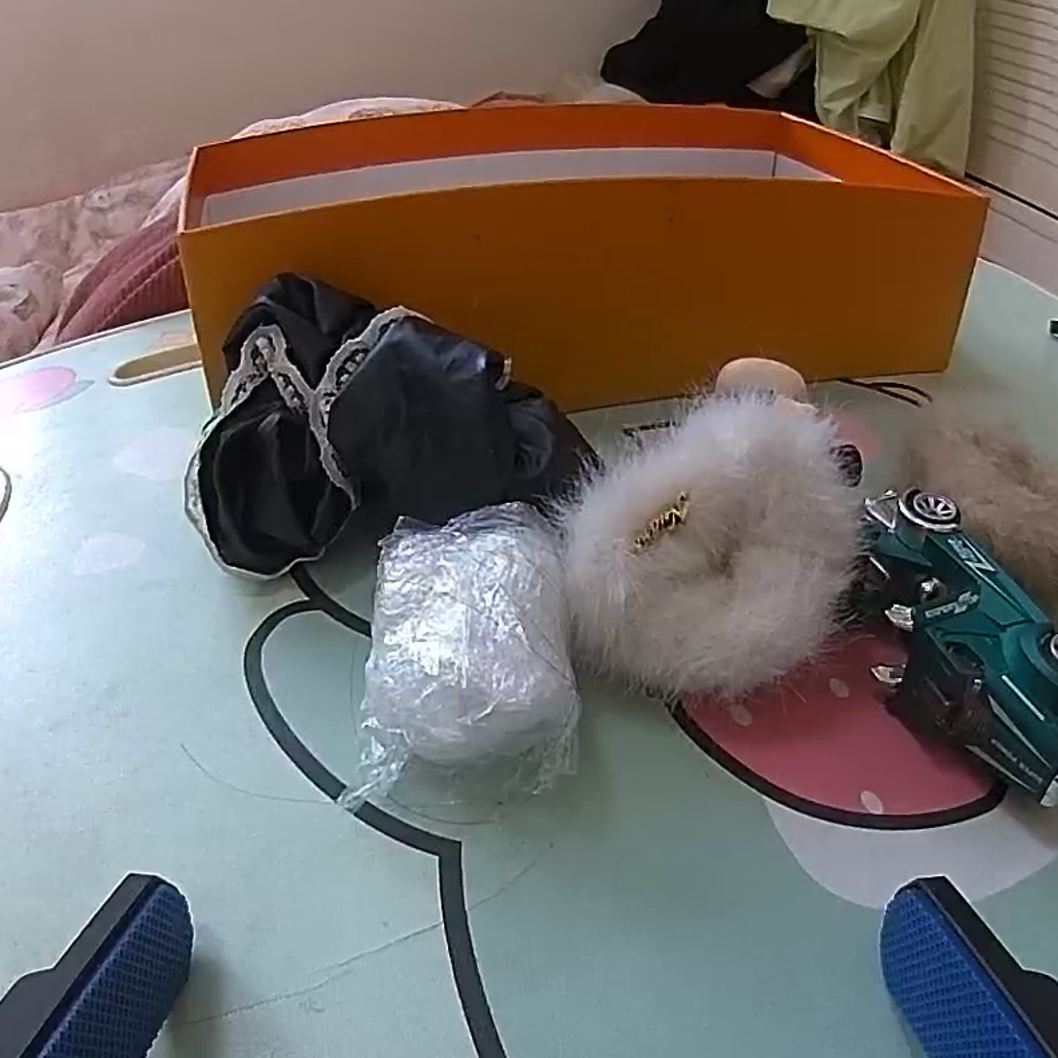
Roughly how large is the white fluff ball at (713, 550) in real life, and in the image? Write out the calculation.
Physical span ≈ 4.9 cm
Opposite edges: (706, 399), (720, 693)
Apparent span = √((720 − 706)² + (693 − 399)²) = 294 px
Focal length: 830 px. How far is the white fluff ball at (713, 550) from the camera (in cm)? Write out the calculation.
Distance from the camera = focal length × physical span / apparent span = 830 × 4.9 / 294 = 13.8 cm
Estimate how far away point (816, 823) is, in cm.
12.6
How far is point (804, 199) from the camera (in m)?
0.188
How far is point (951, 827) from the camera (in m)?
0.124
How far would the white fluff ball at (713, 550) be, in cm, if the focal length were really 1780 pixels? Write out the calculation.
Distance from the camera = focal length × physical span / apparent span = 1780 × 4.9 / 294 = 29.7 cm
